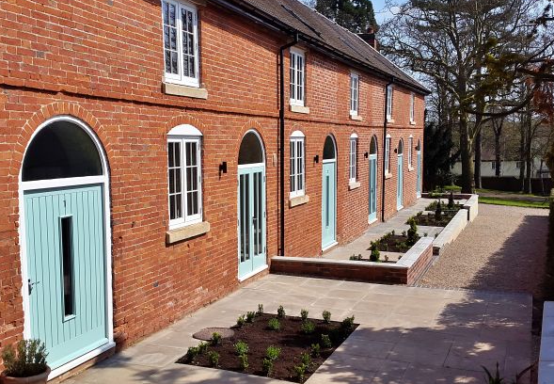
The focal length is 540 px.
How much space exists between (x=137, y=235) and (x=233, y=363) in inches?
86.6

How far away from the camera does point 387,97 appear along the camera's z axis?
22247mm

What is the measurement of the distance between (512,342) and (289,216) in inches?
244

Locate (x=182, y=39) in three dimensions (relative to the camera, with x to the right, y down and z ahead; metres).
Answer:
(-1.51, -2.43, 8.53)

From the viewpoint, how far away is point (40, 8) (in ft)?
19.0

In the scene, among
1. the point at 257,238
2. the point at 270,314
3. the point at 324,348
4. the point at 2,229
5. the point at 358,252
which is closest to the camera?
the point at 2,229

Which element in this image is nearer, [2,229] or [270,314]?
[2,229]

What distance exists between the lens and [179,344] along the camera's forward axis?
7.47 metres

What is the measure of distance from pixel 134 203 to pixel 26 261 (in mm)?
1959

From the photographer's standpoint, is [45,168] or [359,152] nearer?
[45,168]

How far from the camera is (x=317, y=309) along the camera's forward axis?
30.6 ft

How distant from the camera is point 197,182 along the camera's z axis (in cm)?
912

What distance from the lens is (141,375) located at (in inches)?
252

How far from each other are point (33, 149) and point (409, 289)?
7586mm

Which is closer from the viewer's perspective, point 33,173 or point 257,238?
point 33,173

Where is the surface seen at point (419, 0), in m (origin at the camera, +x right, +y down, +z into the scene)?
(8.18, -10.95, 30.92)

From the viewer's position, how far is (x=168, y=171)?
27.2 feet

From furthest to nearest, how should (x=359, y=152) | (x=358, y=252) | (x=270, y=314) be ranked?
(x=359, y=152), (x=358, y=252), (x=270, y=314)

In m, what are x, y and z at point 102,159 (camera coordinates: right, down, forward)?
(-2.23, -0.41, 6.78)

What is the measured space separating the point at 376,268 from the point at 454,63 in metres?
27.6

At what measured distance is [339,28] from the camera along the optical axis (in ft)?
79.7

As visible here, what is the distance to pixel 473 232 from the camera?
20.2 m

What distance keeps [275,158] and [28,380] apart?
7.84m
